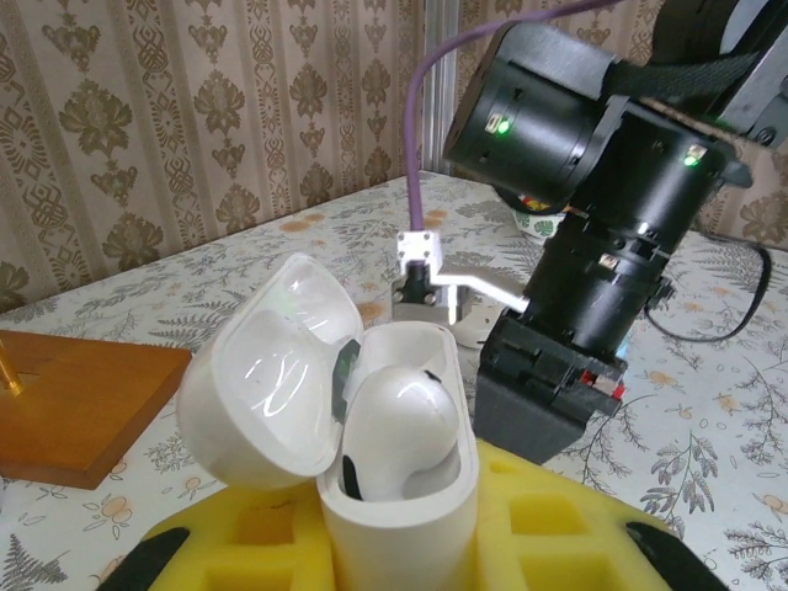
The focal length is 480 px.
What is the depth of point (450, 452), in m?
0.07
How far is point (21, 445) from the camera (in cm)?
29.3
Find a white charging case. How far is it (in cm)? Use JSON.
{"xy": [400, 511], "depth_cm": 5.9}
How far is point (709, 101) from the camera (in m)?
0.19
